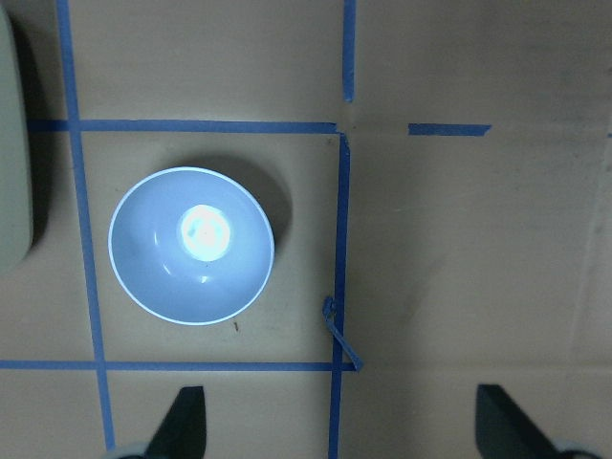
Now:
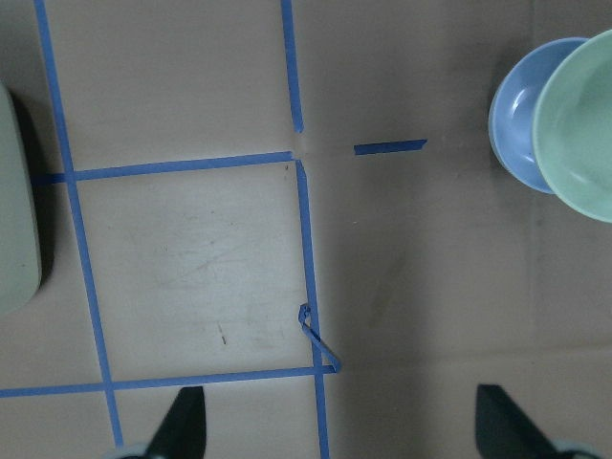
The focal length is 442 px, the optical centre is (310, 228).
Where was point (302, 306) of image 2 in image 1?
[328, 297]
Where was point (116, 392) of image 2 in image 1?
[109, 373]
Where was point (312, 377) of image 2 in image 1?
[329, 373]
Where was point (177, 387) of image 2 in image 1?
[178, 376]
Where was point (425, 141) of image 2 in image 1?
[488, 126]
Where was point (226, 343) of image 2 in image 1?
[238, 330]
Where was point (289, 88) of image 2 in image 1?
[343, 48]
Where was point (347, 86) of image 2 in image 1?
[410, 53]
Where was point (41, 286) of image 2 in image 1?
[31, 249]
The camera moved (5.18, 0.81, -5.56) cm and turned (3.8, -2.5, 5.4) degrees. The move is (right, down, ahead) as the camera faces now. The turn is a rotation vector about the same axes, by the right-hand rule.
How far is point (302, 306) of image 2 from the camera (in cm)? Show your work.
In image 1: (328, 297)
Lens distortion: small
Corrected for the turn = (328, 297) rotated by (-3.8, 2.5, -5.4) degrees = (356, 325)
Parallax in x = 356 - 302 = 54 px
Pixels from centre = 356 - 310 = 46 px
Depth = (focal length · move right - pixels from centre · move ahead) / parallax = (442 · 5.18 - 46 · (-5.56)) / 54 = (2289.56 - (-255.76)) / 54 = 2545.32 / 54 = 47.1 cm
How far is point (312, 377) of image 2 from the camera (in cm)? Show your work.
In image 1: (329, 373)
Lens distortion: small
Corrected for the turn = (329, 373) rotated by (-3.8, 2.5, -5.4) degrees = (364, 403)
Parallax in x = 364 - 312 = 52 px
Pixels from centre = 364 - 310 = 54 px
Depth = (focal length · move right - pixels from centre · move ahead) / parallax = (442 · 5.18 - 54 · (-5.56)) / 52 = (2289.56 - (-300.24)) / 52 = 2589.8 / 52 = 49.8 cm
